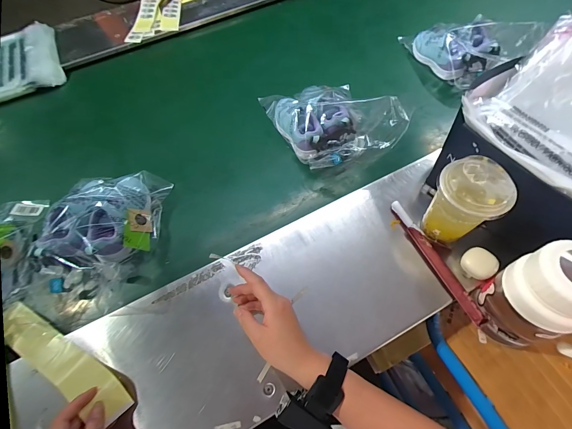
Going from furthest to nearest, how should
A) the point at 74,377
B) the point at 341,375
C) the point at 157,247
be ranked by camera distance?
the point at 157,247, the point at 74,377, the point at 341,375

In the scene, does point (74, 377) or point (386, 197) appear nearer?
point (74, 377)

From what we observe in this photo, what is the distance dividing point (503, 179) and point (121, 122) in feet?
3.10

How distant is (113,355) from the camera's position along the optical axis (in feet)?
1.40

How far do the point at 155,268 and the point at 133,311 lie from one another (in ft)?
0.29

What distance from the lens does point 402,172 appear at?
0.54 m

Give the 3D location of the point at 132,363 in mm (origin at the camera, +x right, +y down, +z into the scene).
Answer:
(-223, 217, 413)

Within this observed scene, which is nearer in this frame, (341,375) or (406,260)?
(341,375)

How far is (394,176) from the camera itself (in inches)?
21.03

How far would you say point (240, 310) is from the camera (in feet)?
1.31

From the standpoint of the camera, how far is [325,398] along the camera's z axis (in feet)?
1.07

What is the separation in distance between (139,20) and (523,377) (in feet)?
4.08

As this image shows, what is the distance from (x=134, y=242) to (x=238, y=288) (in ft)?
0.78

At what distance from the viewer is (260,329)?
0.37m

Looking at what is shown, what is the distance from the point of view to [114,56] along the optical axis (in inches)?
35.45

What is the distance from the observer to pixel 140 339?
0.43m

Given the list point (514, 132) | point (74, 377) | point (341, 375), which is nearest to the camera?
point (341, 375)

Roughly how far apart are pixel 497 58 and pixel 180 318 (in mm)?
862

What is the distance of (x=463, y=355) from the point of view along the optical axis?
0.45m

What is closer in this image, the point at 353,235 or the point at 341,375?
the point at 341,375

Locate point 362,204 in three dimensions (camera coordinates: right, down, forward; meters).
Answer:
(0.141, -0.019, 0.522)

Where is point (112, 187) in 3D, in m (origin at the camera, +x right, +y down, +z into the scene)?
(-0.335, -0.052, 0.548)

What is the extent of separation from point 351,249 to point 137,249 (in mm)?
378
